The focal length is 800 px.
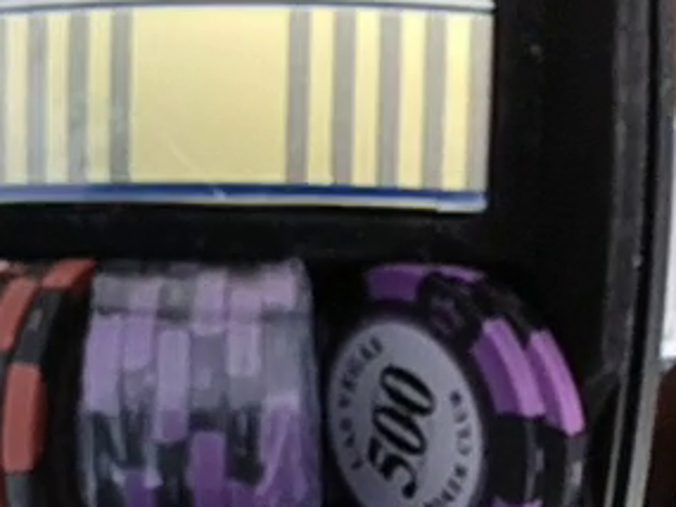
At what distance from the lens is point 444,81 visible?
88 millimetres

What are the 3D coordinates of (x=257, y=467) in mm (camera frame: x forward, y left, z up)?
(71, 7, -20)

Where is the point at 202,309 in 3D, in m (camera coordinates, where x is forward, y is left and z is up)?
(0.078, 0.013, -0.005)

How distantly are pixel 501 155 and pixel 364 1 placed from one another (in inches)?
0.92

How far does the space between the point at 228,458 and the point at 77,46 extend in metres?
0.05

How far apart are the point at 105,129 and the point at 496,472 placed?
0.06 m

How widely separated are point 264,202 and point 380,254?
0.048 feet

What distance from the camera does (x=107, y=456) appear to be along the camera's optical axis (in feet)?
0.23

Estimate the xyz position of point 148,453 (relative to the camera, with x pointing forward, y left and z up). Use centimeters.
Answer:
(7.2, 1.8, -1.9)

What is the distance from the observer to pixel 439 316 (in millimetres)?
86

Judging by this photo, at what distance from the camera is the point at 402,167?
89 millimetres

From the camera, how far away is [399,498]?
9.1cm

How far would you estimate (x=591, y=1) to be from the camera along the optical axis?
80 mm

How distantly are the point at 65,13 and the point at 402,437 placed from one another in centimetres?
6.3

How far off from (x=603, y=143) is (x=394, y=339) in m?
0.03

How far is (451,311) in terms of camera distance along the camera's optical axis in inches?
3.34

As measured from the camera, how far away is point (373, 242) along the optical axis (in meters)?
0.09

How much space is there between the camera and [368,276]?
0.09 metres
